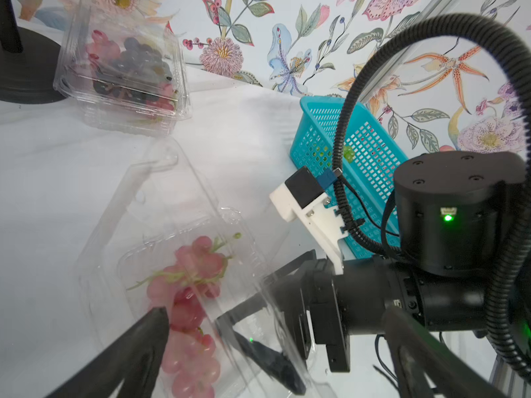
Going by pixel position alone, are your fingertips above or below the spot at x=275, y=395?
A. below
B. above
B. above
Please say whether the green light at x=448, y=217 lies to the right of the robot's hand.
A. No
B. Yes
B. Yes
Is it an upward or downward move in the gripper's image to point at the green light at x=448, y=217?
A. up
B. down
A. up
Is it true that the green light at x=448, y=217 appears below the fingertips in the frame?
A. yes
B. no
B. no
